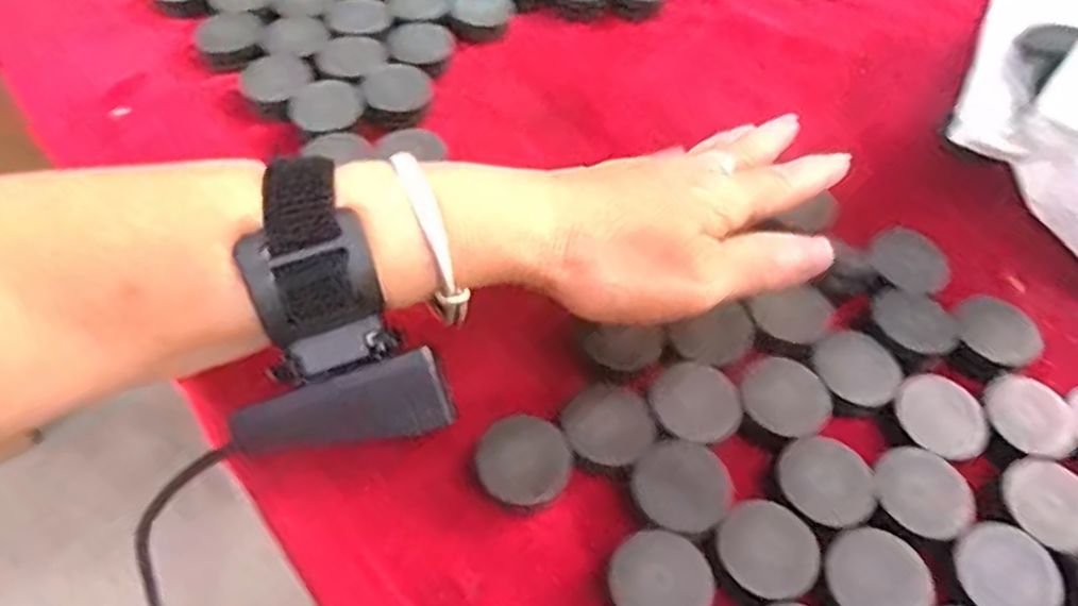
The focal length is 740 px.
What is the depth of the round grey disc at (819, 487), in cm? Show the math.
Edges: (776, 481), (874, 481)
Physical size ~ 3.4 cm
Apparent size = 874 - 776 = 98 px
Distance from the camera = focal length * physical size / apparent size = 740 * 3.4 / 98 = 25.7 cm
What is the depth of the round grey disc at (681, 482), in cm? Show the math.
Edges: (629, 488), (733, 488)
Physical size ~ 3.6 cm
Apparent size = 733 - 629 = 104 px
Distance from the camera = focal length * physical size / apparent size = 740 * 3.6 / 104 = 25.6 cm
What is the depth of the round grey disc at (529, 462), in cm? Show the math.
Edges: (473, 461), (574, 461)
Physical size ~ 3.6 cm
Apparent size = 574 - 473 = 101 px
Distance from the camera = focal length * physical size / apparent size = 740 * 3.6 / 101 = 26.4 cm
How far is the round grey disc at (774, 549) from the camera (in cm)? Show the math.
Edges: (715, 548), (819, 548)
Physical size ~ 3.5 cm
Apparent size = 819 - 715 = 104 px
Distance from the camera = focal length * physical size / apparent size = 740 * 3.5 / 104 = 24.9 cm
